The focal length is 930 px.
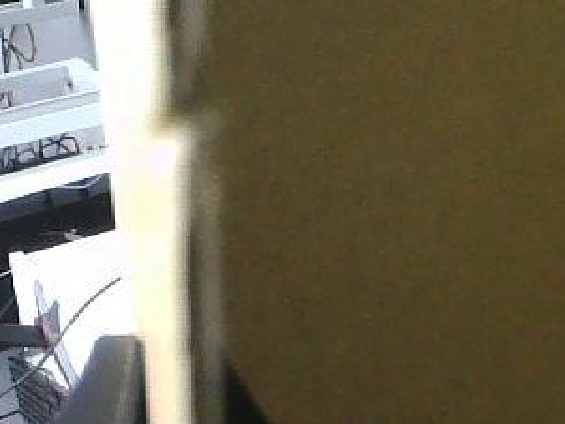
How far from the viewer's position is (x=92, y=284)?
1.646 meters

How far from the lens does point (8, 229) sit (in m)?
2.061

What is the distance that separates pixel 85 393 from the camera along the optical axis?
99mm

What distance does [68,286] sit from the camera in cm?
163.9

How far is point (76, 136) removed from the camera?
225.0 cm

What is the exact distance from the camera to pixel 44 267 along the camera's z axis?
5.587 feet
